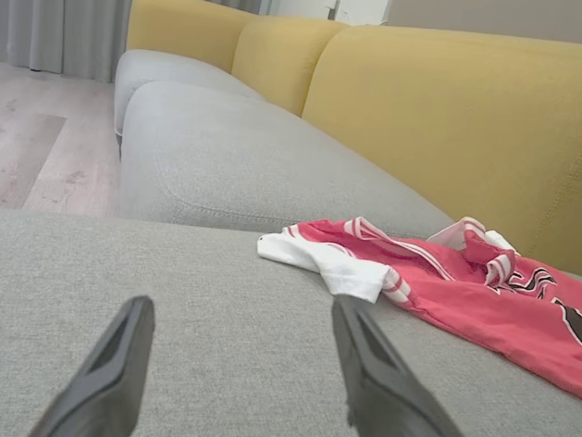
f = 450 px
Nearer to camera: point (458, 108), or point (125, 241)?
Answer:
point (125, 241)
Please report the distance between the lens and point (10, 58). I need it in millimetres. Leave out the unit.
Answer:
3076
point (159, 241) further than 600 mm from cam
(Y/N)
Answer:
N.
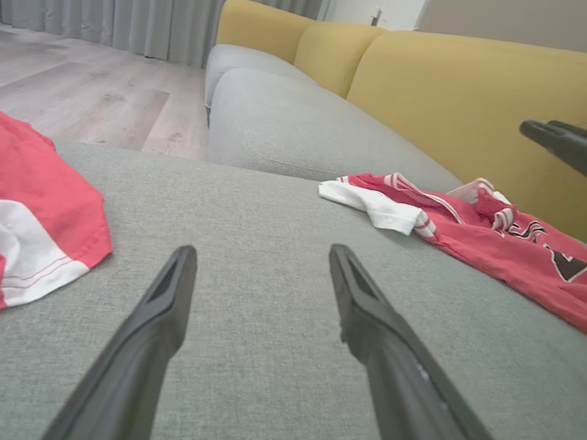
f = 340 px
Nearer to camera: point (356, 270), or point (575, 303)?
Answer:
point (356, 270)
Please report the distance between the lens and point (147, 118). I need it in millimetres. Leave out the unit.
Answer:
1599
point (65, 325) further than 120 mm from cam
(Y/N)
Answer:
Y.
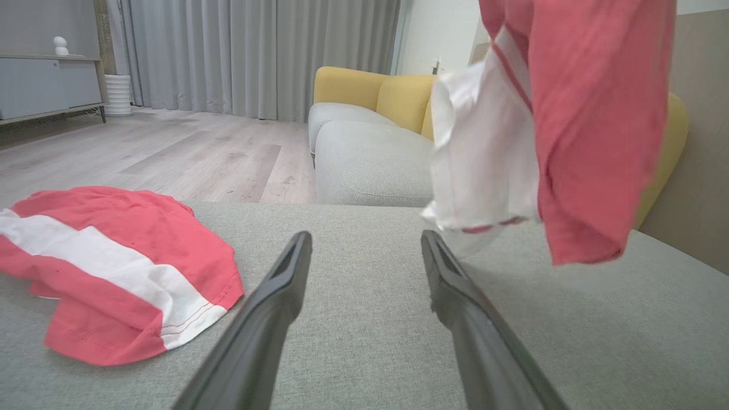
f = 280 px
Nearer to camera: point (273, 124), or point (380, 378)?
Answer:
point (380, 378)
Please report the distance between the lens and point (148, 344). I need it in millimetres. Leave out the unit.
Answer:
174
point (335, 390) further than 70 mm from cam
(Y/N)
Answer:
Y.
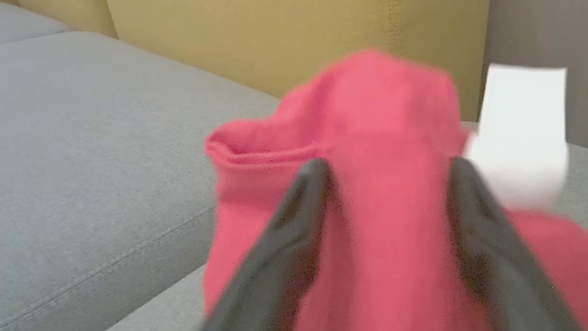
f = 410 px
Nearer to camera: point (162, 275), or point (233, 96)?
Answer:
point (162, 275)
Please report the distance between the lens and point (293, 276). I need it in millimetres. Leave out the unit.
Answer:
82
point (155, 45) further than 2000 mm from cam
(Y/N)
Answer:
N.
